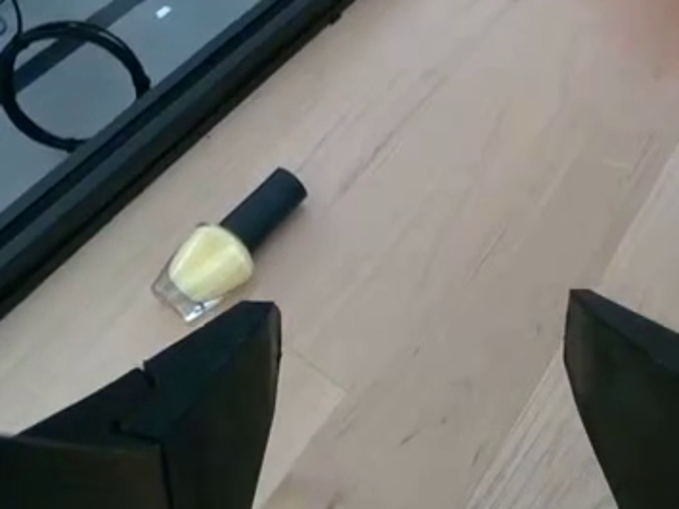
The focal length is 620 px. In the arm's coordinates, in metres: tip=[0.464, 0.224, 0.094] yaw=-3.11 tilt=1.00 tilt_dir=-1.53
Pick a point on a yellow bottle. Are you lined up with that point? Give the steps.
Yellow bottle: at (215, 257)
Where the gripper would land, going straight down: (403, 454)
Gap right in the image ≈ -0.060 m
Gap up in the image ≈ 0.059 m
Image right, in the arm's axes = (cos(yaw), sin(yaw)) = (cos(-3.11), sin(-3.11)) = (-1.000, -0.032)
Image up, in the arm's axes = (-sin(yaw), cos(yaw)) = (0.032, -1.000)
Move = gap right * image right + gap up * image up = -0.060 * (-1.000, -0.032) + 0.059 * (0.032, -1.000) = (0.062, -0.057) m
Goal = tip + move = (0.464, 0.224) + (0.062, -0.057) = (0.526, 0.167) m
Length of the move = sqrt(0.062^2 + (-0.057)^2) = 0.084 m
Lined up (within 0.02 m)? 0.084 >= 0.02, so no
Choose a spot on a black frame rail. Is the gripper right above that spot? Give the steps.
Black frame rail: at (226, 66)
Where the gripper would land, going straight down: (403, 454)
Gap right in the image ≈ -0.066 m
Gap up in the image ≈ 0.147 m
Image right, in the arm's axes = (cos(yaw), sin(yaw)) = (cos(-3.11), sin(-3.11)) = (-1.000, -0.032)
Image up, in the arm's axes = (-sin(yaw), cos(yaw)) = (0.032, -1.000)
Move = gap right * image right + gap up * image up = -0.066 * (-1.000, -0.032) + 0.147 * (0.032, -1.000) = (0.071, -0.145) m
Goal = tip + move = (0.464, 0.224) + (0.071, -0.145) = (0.535, 0.079) m
Length of the move = sqrt(0.071^2 + (-0.145)^2) = 0.161 m
Lined up (within 0.02 m)? 0.161 >= 0.02, so no
